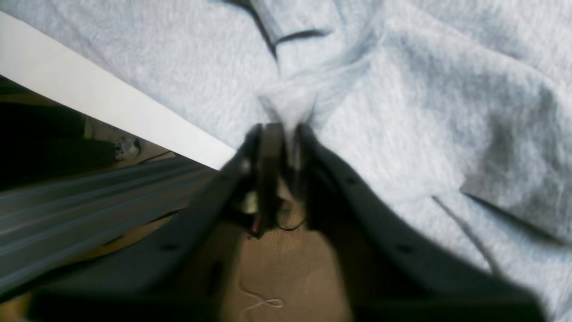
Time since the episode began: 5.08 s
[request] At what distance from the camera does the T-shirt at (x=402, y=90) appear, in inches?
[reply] 5.0
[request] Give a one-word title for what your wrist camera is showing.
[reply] Fabric
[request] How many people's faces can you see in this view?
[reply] None at all
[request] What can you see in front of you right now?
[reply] My dark gripper is at a rumpled light grey cloth that lies over a brown surface, with a white strip and some dark areas on the left.
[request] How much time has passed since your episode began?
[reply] It has been 5.08 s since the episode began.
